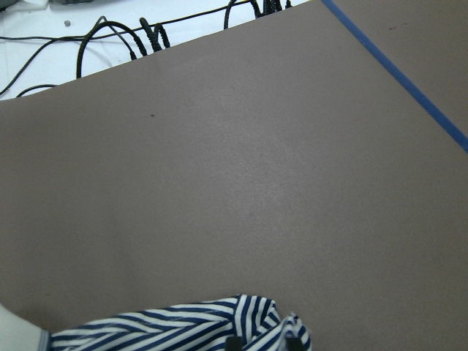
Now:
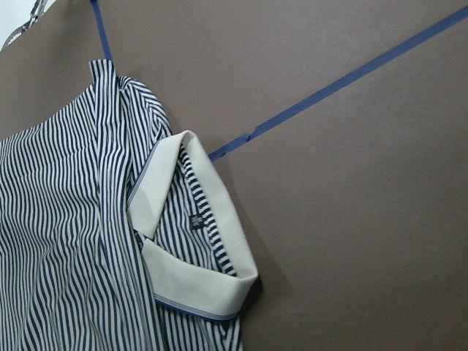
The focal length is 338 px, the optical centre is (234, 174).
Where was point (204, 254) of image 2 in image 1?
out of view
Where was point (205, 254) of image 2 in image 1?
out of view
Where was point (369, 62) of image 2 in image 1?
out of view
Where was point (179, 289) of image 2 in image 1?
out of view
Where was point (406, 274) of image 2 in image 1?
out of view
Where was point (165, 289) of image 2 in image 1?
out of view
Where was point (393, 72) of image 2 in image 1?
out of view
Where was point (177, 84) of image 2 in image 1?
out of view
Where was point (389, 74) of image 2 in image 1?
out of view
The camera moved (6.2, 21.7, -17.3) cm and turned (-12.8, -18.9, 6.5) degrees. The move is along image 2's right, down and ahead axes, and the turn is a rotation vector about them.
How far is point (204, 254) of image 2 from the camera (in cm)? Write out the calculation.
Same point in image 1: out of view, so can't triangulate
Depth ≈ 31.6 cm
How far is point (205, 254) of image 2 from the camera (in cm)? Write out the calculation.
Same point in image 1: out of view, so can't triangulate
Depth ≈ 31.5 cm
